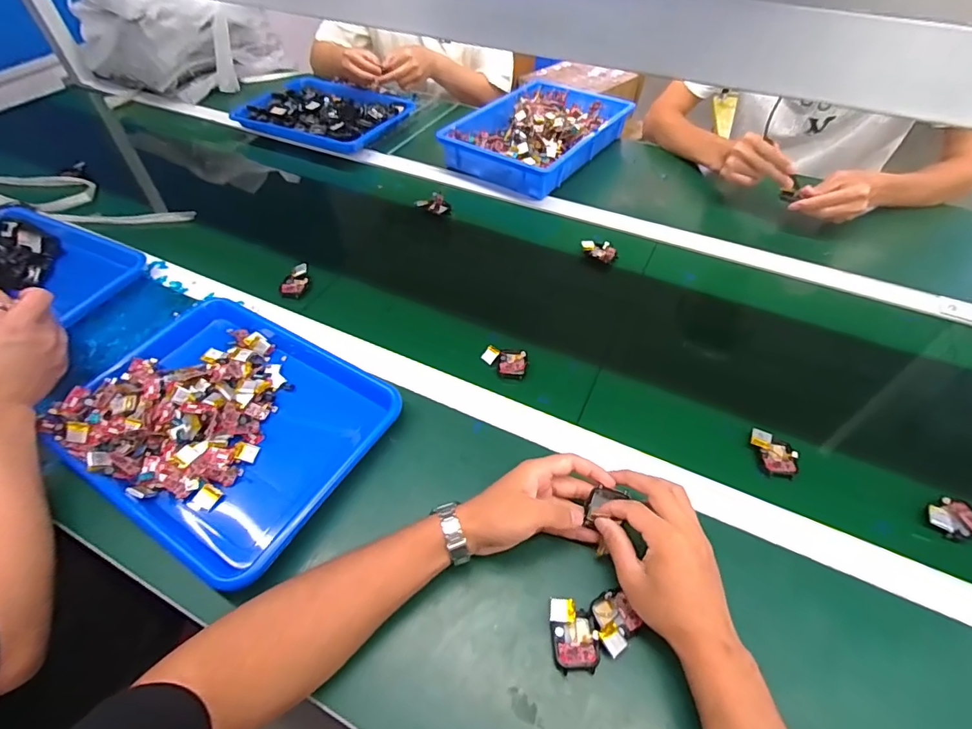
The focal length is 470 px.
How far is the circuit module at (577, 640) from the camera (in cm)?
40.6
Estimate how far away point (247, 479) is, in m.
0.52
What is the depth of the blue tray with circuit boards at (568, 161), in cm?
95.8
